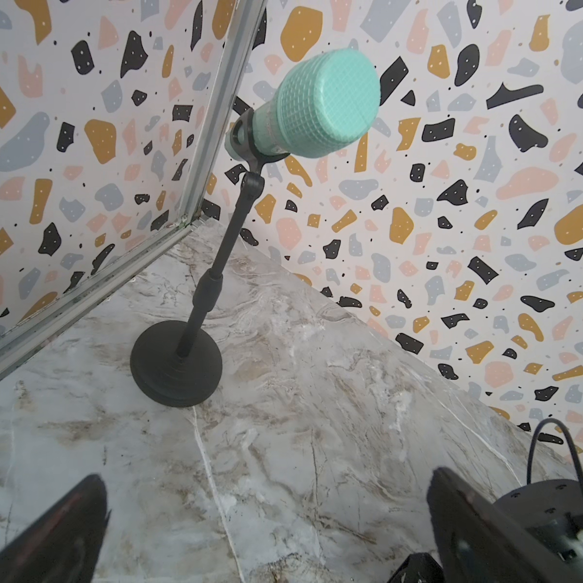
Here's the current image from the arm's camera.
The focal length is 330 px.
Should the camera swing right or left to bring the black stand at column 176, row 363 toward the centre of the view?
left

Should a person facing the camera turn left to look at the black stand at column 176, row 363?
no

